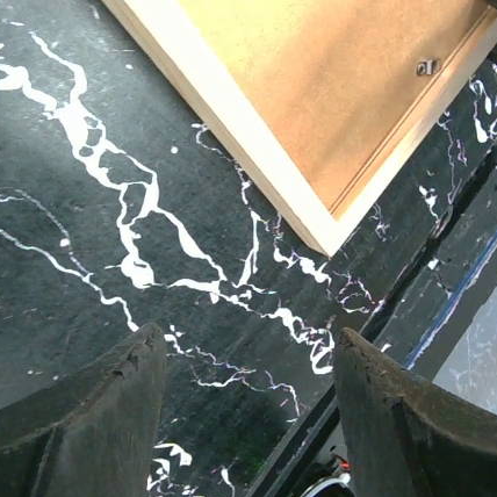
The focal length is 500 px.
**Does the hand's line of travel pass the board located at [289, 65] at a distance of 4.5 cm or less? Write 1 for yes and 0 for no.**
1

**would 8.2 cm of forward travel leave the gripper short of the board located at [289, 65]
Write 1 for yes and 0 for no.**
1

